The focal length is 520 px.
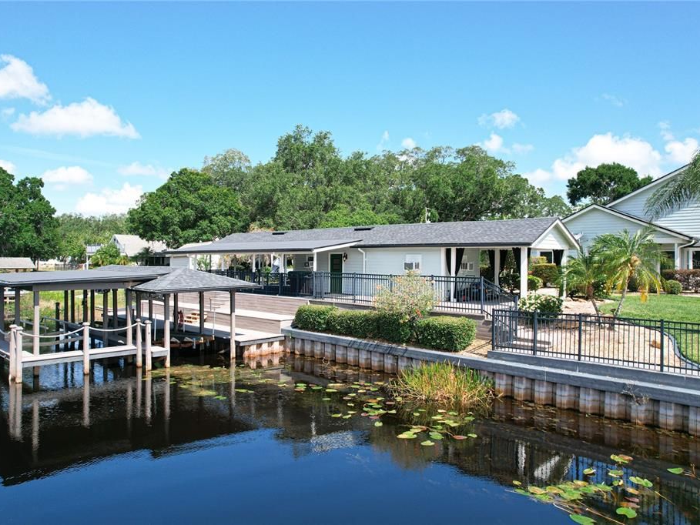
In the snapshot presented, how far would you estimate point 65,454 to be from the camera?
1022cm

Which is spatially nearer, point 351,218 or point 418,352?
point 418,352

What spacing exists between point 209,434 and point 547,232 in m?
14.9

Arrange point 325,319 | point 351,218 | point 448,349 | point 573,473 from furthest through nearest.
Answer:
1. point 351,218
2. point 325,319
3. point 448,349
4. point 573,473

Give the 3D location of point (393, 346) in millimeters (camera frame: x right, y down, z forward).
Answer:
(1429, 2775, 17314)

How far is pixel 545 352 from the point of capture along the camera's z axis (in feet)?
47.4

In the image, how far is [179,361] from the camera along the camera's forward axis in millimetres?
19080

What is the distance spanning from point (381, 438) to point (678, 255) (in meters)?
24.0

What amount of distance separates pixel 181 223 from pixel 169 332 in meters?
31.9

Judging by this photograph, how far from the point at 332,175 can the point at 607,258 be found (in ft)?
151

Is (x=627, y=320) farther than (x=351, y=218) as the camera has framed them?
No

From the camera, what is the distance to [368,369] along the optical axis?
17.9m

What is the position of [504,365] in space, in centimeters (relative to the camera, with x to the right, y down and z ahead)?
(418, 278, 1416)

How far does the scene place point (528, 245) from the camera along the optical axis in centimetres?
1929

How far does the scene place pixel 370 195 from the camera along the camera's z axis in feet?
185

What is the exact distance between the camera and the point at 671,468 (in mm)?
9850

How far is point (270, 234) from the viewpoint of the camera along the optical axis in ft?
109

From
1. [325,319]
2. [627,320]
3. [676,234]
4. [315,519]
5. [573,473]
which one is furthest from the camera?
[676,234]

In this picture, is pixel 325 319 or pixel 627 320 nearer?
pixel 627 320

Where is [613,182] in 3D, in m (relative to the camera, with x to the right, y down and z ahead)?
(33.50, -10.15, 66.88)

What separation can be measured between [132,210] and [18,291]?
33827 millimetres

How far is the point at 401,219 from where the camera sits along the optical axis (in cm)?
5177

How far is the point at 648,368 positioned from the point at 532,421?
3053 mm
